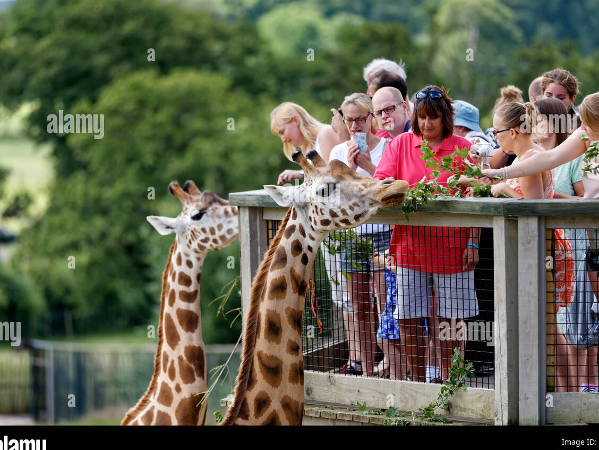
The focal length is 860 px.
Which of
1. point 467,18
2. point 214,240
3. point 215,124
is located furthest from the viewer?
point 467,18

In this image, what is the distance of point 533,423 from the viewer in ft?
16.5

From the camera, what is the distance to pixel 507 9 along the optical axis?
56370 mm

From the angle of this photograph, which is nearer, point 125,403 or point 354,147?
point 354,147

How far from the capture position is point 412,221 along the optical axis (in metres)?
5.36

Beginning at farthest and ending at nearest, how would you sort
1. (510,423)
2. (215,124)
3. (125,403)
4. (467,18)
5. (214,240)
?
1. (467,18)
2. (215,124)
3. (125,403)
4. (214,240)
5. (510,423)

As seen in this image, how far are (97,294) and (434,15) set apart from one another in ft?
79.2

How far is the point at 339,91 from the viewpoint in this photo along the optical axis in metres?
42.3

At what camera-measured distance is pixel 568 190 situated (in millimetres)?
6036

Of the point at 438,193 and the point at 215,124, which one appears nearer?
the point at 438,193

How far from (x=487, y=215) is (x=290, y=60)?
3997 cm

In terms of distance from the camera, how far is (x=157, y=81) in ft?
113

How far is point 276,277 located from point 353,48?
132 feet

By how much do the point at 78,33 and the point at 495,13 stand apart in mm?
26173

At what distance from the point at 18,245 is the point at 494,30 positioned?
30.5m

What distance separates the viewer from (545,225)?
4.95m

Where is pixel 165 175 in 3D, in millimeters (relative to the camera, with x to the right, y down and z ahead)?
(-5063, -1883, 32621)

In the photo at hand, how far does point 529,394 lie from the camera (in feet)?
16.4

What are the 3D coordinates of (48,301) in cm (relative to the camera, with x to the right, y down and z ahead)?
(-1063, 324, 3649)

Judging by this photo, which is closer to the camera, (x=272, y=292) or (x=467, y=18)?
(x=272, y=292)

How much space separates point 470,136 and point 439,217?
145cm

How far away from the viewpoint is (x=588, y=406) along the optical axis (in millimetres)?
5067

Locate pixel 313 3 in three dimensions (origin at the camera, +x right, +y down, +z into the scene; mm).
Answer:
(1218, -19894, 77095)
